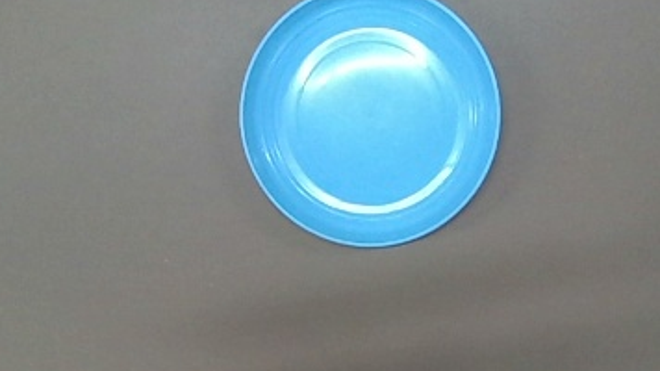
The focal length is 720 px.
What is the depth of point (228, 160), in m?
0.579
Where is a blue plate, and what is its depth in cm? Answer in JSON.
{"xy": [369, 97], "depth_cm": 56.1}
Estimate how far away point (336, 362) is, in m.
0.605
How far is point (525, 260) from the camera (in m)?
0.584
